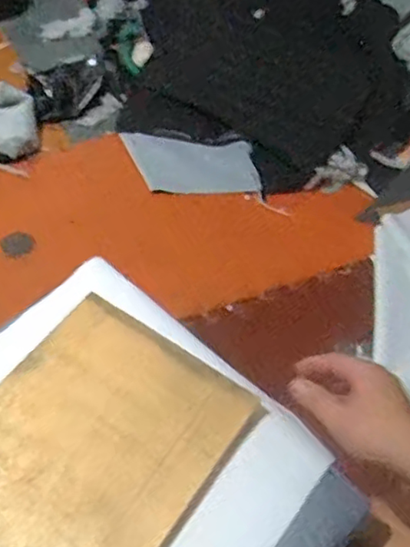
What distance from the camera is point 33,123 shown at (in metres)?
1.20

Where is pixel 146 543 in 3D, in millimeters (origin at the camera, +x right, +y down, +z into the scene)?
(-49, 227, 517)

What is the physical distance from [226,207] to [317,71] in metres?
0.36

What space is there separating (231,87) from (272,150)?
162mm

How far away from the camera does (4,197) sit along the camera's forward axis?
116.1cm

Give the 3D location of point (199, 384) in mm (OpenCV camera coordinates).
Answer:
(-6, 109, 601)

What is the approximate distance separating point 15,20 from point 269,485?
1329 mm

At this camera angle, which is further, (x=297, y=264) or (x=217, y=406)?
(x=297, y=264)

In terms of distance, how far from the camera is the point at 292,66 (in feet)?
4.05

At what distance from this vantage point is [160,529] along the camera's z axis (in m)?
0.53

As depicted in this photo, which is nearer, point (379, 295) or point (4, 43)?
point (379, 295)

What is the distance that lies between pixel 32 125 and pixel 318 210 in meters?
0.58

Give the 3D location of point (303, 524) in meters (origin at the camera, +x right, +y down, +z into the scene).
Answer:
(0.088, 0.223, 0.547)

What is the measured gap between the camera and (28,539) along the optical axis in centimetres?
51.5

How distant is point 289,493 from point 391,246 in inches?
24.35

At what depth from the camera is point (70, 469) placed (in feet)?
1.81

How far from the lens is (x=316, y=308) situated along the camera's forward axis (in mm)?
992

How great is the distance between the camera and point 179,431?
574mm

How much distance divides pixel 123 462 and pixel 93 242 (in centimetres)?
64.7

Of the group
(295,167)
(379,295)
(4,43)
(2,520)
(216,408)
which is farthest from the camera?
(4,43)

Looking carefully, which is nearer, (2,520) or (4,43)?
(2,520)

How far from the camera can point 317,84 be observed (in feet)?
3.98

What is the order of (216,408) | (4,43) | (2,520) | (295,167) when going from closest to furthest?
1. (2,520)
2. (216,408)
3. (295,167)
4. (4,43)
